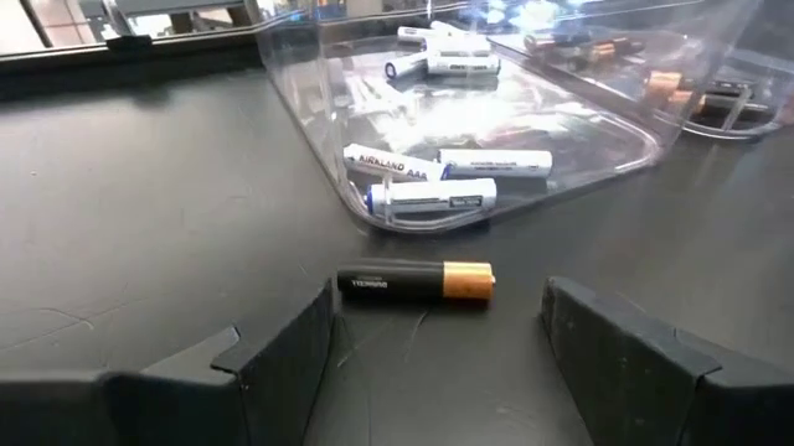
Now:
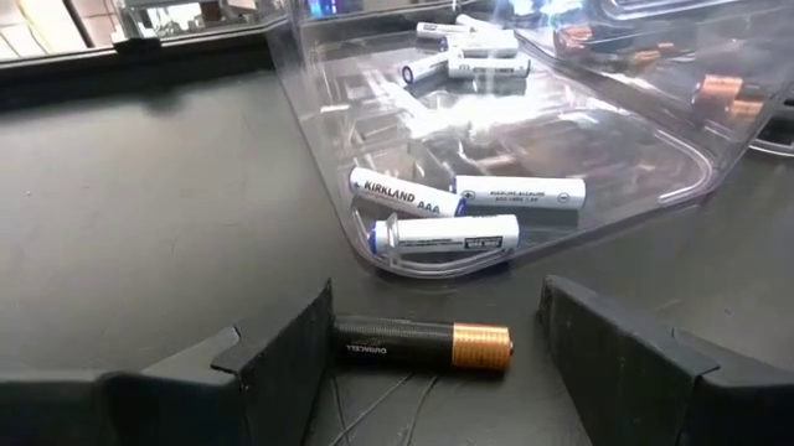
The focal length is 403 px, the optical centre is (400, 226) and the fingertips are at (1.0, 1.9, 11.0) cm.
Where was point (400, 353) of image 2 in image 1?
[398, 288]
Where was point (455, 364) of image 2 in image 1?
[446, 295]
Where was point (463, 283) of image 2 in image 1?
[449, 237]
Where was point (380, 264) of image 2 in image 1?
[376, 222]
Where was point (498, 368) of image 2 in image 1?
[482, 297]
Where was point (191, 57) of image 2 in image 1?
[178, 56]
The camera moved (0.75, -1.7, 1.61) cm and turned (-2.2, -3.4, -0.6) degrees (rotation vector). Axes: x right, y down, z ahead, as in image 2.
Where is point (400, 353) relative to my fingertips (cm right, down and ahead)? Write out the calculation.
Same point in image 1: (398, 288)
Lens distortion: small
Without the rotation = (398, 288) rotated by (2.2, 3.4, 0.6) degrees = (421, 272)
Parallax in y = 272 - 353 = -81 px
Pixels from centre = 272 - 226 = 46 px
Depth = (focal length * move down - pixels from centre * move ahead) / parallax = (403 * (-1.7) - 46 * 1.61) / (-81) = (-685.1 - 74.06) / (-81) = -759.16 / (-81) = 9.4 cm
Right of the camera = (x - centre x) * depth / focal length = (400 - 400) * 9.4 / 403 = 0.0 cm
Down from the camera = (y - centre y) * depth / focal length = (353 - 226) * 9.4 / 403 = 3.0 cm
Offset = (right, down, depth) - fingertips = (0.0, 3.0, 9.4) - (1.0, 1.9, 11.0) = (-1.0, 1.1, -1.6) cm
Between the fingers? yes
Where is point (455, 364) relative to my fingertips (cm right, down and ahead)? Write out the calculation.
Same point in image 1: (446, 295)
Lens distortion: small
Without the rotation = (446, 295) rotated by (2.2, 3.4, 0.6) degrees = (469, 280)
Parallax in y = 280 - 364 = -84 px
Pixels from centre = 280 - 226 = 54 px
Depth = (focal length * move down - pixels from centre * move ahead) / parallax = (403 * (-1.7) - 54 * 1.61) / (-84) = (-685.1 - 86.94) / (-84) = -772.04 / (-84) = 9.2 cm
Right of the camera = (x - centre x) * depth / focal length = (455 - 400) * 9.2 / 403 = 1.3 cm
Down from the camera = (y - centre y) * depth / focal length = (364 - 226) * 9.2 / 403 = 3.2 cm
Offset = (right, down, depth) - fingertips = (1.3, 3.2, 9.2) - (1.0, 1.9, 11.0) = (0.3, 1.3, -1.8) cm
Between the fingers? yes
